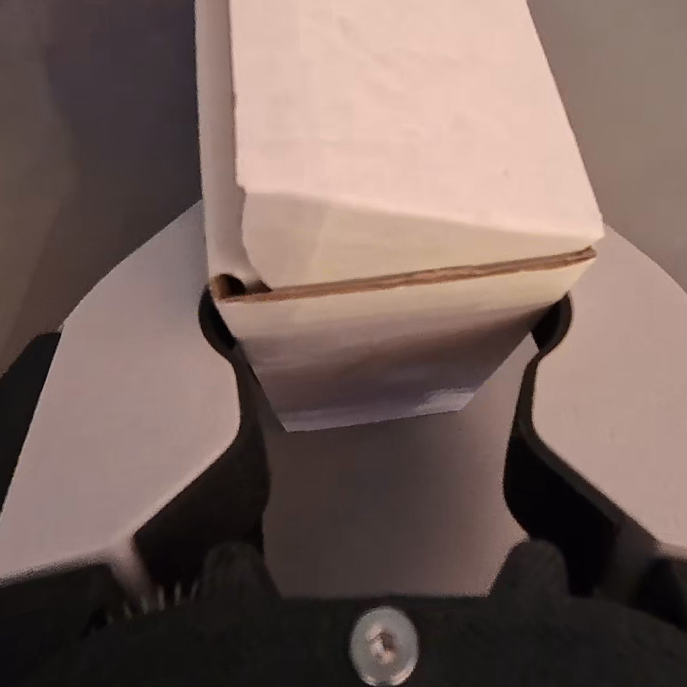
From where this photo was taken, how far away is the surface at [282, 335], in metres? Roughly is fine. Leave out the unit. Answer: 0.09
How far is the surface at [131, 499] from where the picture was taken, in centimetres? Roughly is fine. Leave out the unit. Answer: 7
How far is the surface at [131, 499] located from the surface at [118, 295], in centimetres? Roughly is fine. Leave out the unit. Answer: 4
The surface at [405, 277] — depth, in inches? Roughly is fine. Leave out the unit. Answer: 3
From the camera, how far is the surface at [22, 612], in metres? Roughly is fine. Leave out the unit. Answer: 0.07
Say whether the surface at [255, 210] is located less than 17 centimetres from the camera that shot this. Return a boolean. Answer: true
